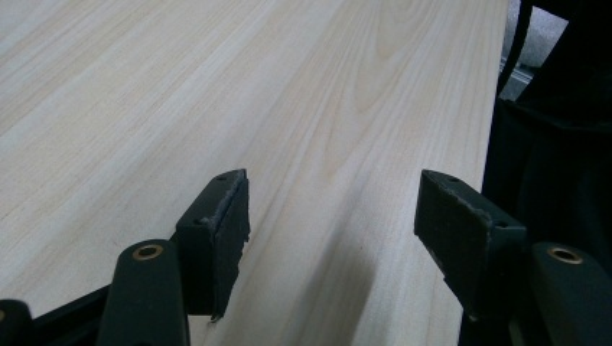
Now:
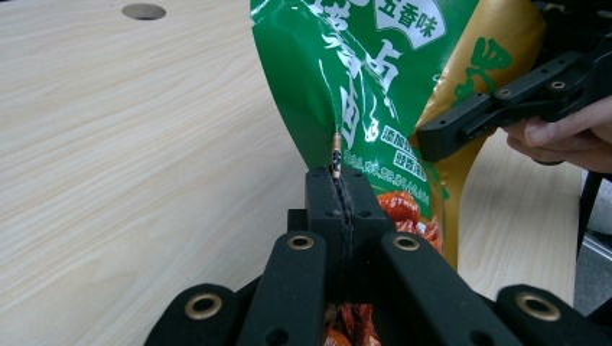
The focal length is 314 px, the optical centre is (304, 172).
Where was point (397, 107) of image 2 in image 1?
out of view
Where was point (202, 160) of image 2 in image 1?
out of view
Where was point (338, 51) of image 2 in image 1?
out of view
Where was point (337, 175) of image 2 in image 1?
out of view
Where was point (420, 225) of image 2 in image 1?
out of view
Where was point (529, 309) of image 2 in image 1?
on the gripper
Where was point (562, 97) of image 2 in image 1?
out of view
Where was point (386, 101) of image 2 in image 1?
out of view
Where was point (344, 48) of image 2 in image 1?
out of view
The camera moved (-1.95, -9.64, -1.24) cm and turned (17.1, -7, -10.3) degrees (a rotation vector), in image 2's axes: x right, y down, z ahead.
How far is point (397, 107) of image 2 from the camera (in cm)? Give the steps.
Match in image 1: out of view, so can't triangulate
Depth ≈ 15.9 cm
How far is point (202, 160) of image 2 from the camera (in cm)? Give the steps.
Match in image 1: out of view, so can't triangulate
Depth ≈ 24.2 cm
